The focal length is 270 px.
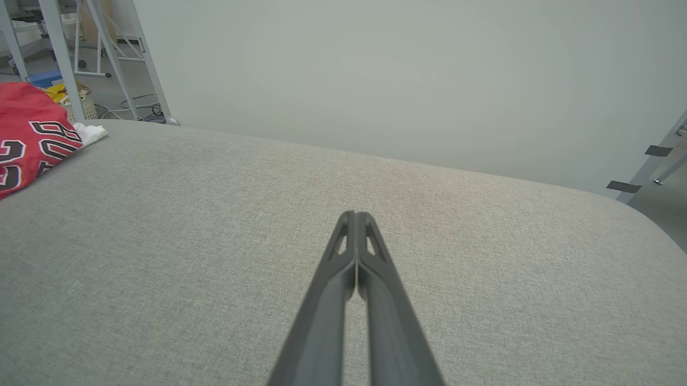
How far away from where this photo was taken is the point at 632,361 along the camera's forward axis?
20.5cm

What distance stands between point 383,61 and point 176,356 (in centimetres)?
56.8

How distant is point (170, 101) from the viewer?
76.8 cm

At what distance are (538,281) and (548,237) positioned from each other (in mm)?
78

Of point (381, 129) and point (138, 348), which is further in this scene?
point (381, 129)

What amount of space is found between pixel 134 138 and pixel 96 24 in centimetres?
115.7

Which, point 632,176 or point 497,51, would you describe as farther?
point 632,176

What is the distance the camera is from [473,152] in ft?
2.034

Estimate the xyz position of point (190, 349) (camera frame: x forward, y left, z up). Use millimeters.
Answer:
(199, 113, -116)

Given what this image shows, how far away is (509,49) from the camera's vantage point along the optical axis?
484mm

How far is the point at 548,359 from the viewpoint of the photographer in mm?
205

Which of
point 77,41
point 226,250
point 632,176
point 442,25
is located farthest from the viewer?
point 77,41

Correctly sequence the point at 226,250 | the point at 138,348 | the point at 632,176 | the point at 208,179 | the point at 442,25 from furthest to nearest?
the point at 632,176 > the point at 442,25 > the point at 208,179 > the point at 226,250 > the point at 138,348

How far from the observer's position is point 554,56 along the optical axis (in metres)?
0.472

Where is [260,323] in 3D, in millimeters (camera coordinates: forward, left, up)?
(214, 66, -104)

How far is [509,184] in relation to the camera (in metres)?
0.414

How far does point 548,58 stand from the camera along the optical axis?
477 mm

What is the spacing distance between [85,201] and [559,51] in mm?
753

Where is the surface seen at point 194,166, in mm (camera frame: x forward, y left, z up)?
(378, 206, 36)

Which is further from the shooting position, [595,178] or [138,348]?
[595,178]

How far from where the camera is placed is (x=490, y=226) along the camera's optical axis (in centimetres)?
31.9

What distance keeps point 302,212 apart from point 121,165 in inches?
10.78

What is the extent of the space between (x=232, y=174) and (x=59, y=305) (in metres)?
0.212
